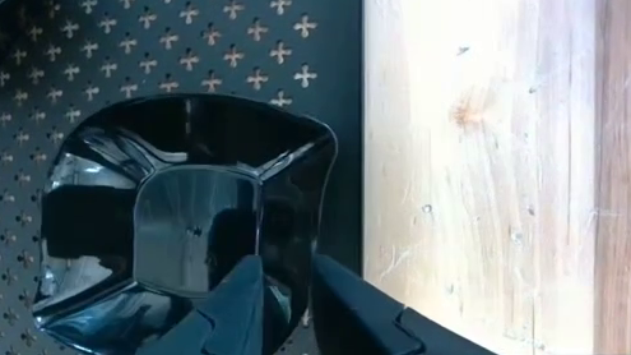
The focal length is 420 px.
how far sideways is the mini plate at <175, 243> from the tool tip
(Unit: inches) Left: 1.5 inches.
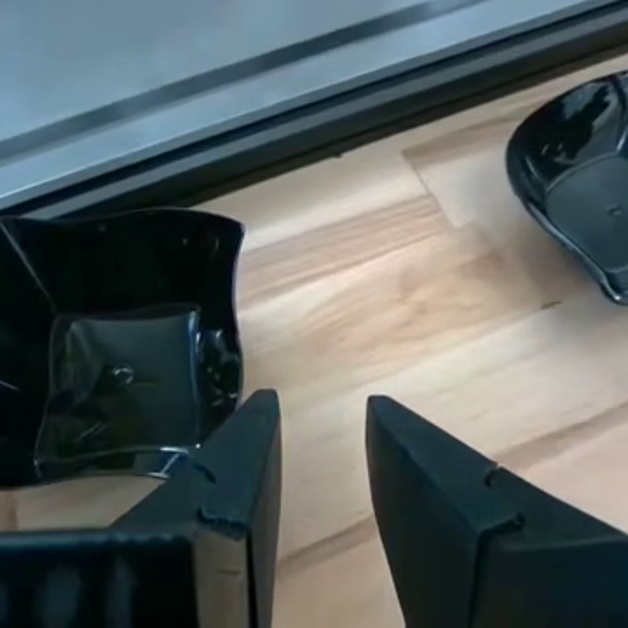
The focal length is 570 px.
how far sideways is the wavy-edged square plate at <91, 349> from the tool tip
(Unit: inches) Left: 3.0 inches.
